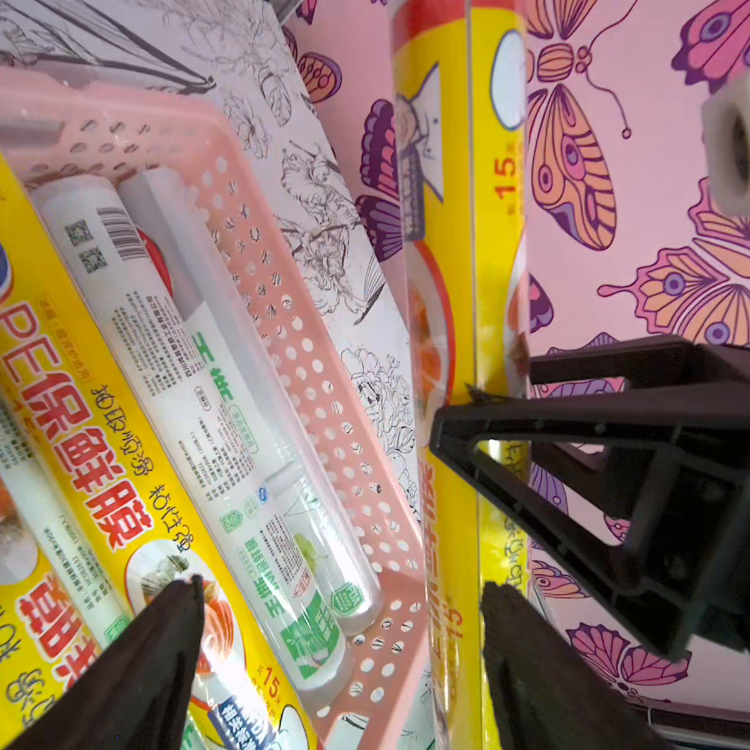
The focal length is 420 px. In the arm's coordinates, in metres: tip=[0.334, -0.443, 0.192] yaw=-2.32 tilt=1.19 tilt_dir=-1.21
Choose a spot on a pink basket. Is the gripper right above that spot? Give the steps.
Pink basket: at (99, 129)
Where the gripper would land: (106, 613)
Offset right in the image ≈ -0.068 m
Offset up in the image ≈ 0.184 m
Image right, in the arm's axes = (cos(yaw), sin(yaw)) = (cos(-2.32), sin(-2.32)) = (-0.681, -0.732)
Image up, in the arm's axes = (-sin(yaw), cos(yaw)) = (0.732, -0.681)
Move = offset right × image right + offset up × image up = -0.068 × (-0.681, -0.732) + 0.184 × (0.732, -0.681) = (0.181, -0.076) m
Goal = tip + move = (0.334, -0.443) + (0.181, -0.076) = (0.515, -0.519) m
Distance to move = √(0.181² + (-0.076)²) = 0.196 m
Lined up (within 0.02 m)? 0.196 ≥ 0.02, so no
